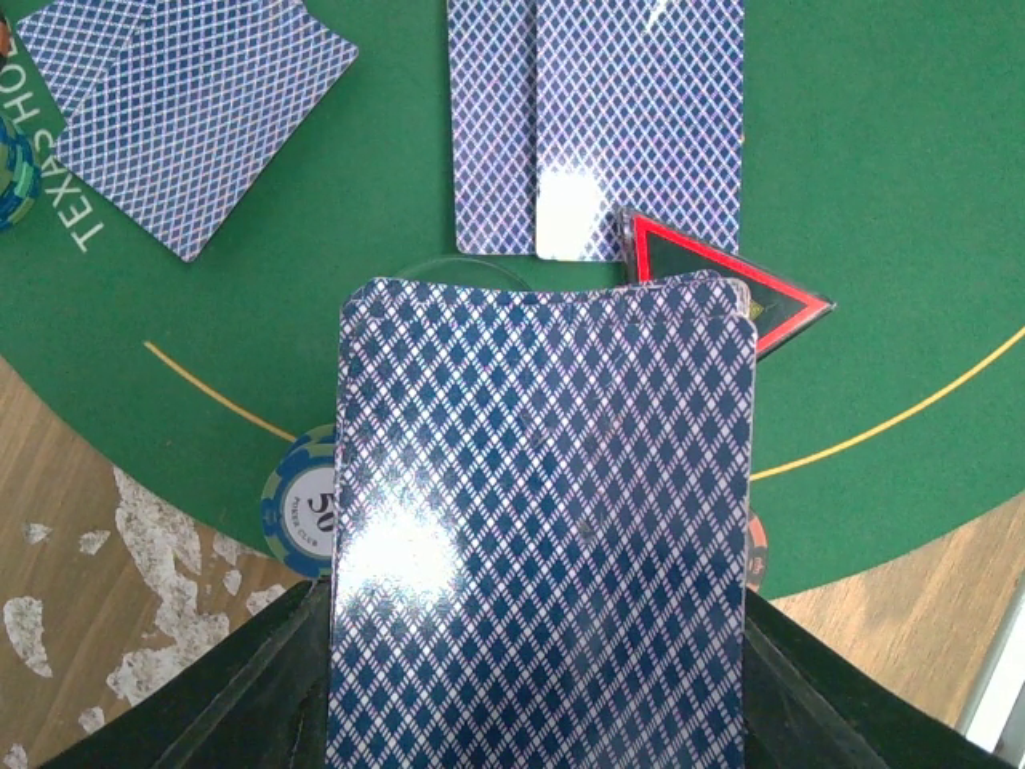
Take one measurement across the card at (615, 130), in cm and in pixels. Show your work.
Actual size ≈ 6.0 cm
Edge pixels: (538, 130), (740, 130)
Size in the image = 740 - 538 = 202 px
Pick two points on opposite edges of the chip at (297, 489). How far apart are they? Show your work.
Actual size ≈ 3.9 cm
Edge pixels: (297, 438), (297, 572)
Size in the image = 572 - 438 = 134 px
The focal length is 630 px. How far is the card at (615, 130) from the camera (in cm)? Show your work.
Distance = focal length × actual size / size in the image = 630 × 6.0 / 202 = 18.7 cm
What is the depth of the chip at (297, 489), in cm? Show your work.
Distance = focal length × actual size / size in the image = 630 × 3.9 / 134 = 18.3 cm
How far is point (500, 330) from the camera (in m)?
0.080
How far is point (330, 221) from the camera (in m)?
0.196
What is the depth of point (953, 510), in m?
0.186
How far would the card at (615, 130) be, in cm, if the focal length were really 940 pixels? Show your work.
Distance = focal length × actual size / size in the image = 940 × 6.0 / 202 = 27.9 cm
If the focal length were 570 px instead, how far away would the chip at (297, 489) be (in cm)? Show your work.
Distance = focal length × actual size / size in the image = 570 × 3.9 / 134 = 16.6 cm
